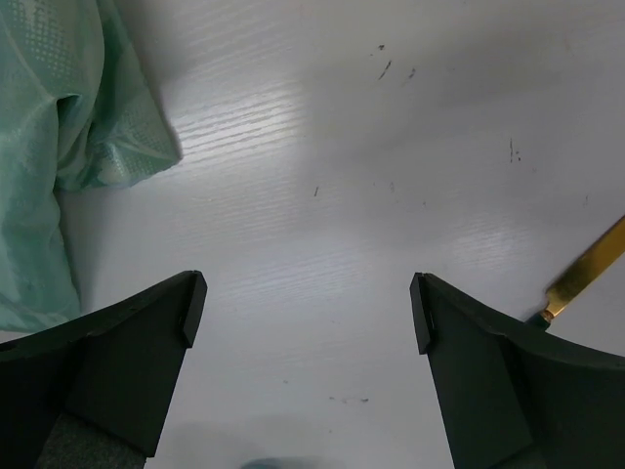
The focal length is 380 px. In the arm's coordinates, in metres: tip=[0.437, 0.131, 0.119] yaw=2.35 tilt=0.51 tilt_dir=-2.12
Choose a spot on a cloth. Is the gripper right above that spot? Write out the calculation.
Cloth: pixel (83, 126)
Going straight down, the gripper lands at: (334, 204)
Gap right in the picture ≈ -0.130 m
Gap up in the picture ≈ 0.051 m
Picture right, in the arm's axes = (cos(yaw), sin(yaw)) = (cos(2.35), sin(2.35)) = (-0.703, 0.711)
Picture up, in the arm's axes = (-sin(yaw), cos(yaw)) = (-0.711, -0.703)
Move = gap right × picture right + gap up × picture up = -0.130 × (-0.703, 0.711) + 0.051 × (-0.711, -0.703) = (0.055, -0.128) m
Target = tip + move = (0.437, 0.131) + (0.055, -0.128) = (0.492, 0.003) m
Length of the move = √(0.055² + (-0.128)²) = 0.139 m
Lined up (within 0.02 m)? 0.139 ≥ 0.02, so no
